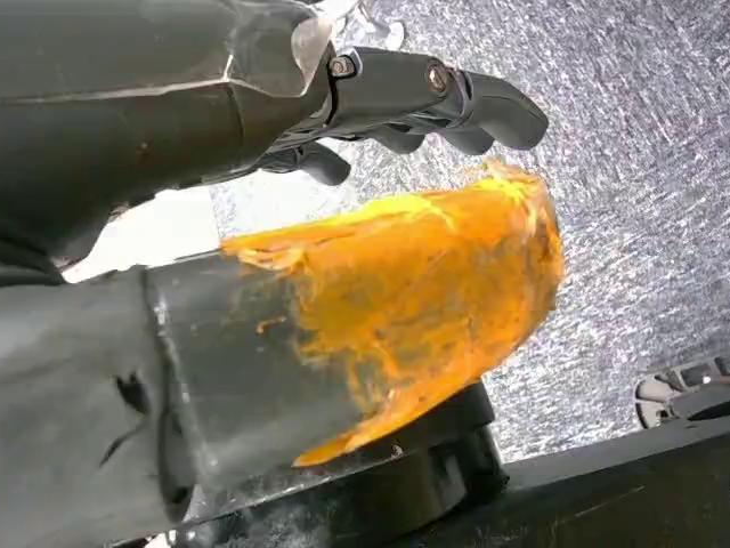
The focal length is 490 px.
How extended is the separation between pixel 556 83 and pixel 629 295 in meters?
0.278

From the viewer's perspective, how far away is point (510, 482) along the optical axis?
0.440ft

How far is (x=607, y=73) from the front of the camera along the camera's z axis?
54.5 cm

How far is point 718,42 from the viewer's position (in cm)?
45.6

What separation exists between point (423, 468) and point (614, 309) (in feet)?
1.664

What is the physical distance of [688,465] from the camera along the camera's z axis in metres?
0.122

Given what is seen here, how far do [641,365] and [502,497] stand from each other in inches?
19.27

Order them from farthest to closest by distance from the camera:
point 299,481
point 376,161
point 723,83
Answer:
point 376,161
point 723,83
point 299,481

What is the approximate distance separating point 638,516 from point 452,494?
4.6 cm

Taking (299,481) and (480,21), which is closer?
(299,481)

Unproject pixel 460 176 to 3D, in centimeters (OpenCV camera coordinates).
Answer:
(14.0, -14.3, 70.5)

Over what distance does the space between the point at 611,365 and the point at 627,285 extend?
0.097 meters

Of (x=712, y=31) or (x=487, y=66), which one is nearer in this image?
(x=712, y=31)

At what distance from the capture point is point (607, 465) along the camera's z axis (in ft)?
0.412

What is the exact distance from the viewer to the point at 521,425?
0.650 meters

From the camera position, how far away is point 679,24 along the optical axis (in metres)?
0.483

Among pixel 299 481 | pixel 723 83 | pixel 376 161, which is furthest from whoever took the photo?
pixel 376 161

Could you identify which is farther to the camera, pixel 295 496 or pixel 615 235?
pixel 615 235

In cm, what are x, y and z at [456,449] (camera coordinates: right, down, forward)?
(2.5, 4.7, 12.9)

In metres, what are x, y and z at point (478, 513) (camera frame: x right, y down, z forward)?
(0.028, 0.058, 0.116)

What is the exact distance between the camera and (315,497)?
11.5 cm

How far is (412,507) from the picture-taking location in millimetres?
118

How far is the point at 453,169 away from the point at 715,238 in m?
0.357
